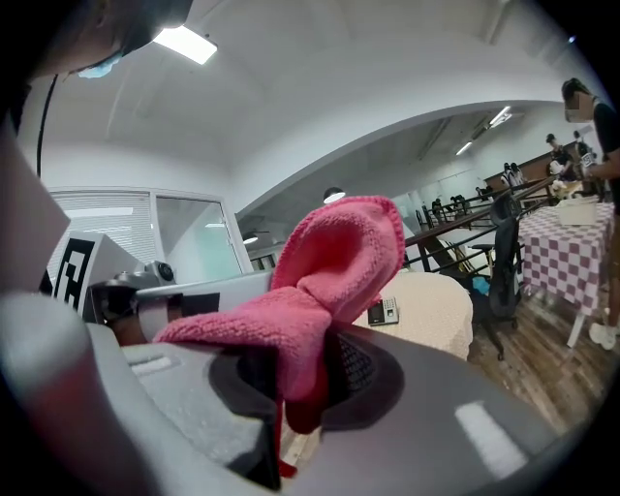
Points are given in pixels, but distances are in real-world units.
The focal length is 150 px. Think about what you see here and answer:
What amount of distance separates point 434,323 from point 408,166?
810.0 centimetres

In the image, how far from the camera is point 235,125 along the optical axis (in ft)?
6.745

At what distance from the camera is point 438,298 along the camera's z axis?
63.6 centimetres

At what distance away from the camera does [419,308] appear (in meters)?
0.660

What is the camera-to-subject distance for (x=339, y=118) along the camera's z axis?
4.927ft

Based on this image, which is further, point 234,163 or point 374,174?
point 374,174

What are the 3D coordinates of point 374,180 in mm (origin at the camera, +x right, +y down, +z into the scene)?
(3183, -3344, 6561)

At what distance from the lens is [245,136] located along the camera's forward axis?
2103 mm

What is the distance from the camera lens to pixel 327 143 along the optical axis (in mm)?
1585

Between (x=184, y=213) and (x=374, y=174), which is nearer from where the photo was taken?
(x=184, y=213)

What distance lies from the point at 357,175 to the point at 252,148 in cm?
573.0

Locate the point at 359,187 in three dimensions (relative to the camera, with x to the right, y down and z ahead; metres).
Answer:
(2.498, -3.051, 6.863)

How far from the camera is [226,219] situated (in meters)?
2.060

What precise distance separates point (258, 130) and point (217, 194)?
128.1cm

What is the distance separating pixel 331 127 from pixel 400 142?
477.5 cm

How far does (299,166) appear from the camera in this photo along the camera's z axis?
1.753 meters

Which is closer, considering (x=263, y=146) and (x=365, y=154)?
(x=263, y=146)

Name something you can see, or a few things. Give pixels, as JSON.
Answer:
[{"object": "checkered table", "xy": [567, 246]}, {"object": "cloth", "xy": [333, 257]}]
